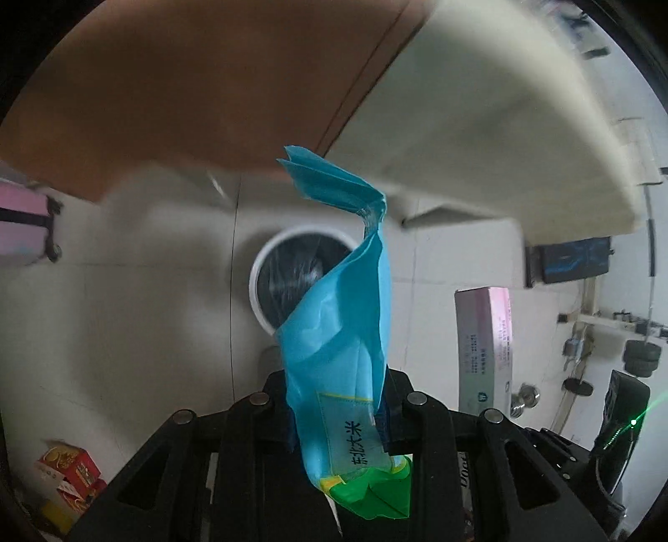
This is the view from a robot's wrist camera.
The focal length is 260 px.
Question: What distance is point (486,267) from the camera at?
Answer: Roughly 0.907 metres from the viewpoint.

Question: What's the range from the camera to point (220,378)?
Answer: That's 0.718 metres.

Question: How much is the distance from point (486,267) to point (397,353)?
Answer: 0.503 metres or so.

